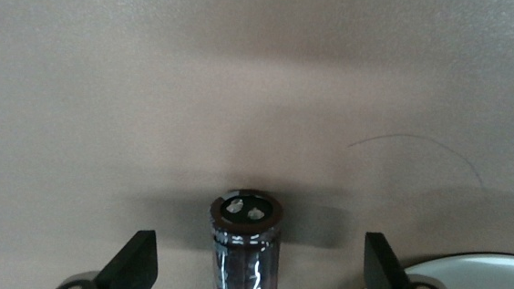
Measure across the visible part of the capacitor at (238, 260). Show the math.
Real size ≈ 2.6 cm
Edges: (213, 260), (278, 260)
Apparent size = 278 − 213 = 65 px
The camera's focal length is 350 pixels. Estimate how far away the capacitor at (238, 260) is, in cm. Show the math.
Depth = focal length × real size ÷ apparent size = 350 × 2.6 ÷ 65 = 14.0 cm
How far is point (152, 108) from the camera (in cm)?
14.4
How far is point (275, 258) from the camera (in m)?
0.141
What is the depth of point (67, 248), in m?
0.168
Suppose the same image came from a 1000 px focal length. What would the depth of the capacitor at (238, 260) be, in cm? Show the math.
Depth = focal length × real size ÷ apparent size = 1000 × 2.6 ÷ 65 = 40.0 cm
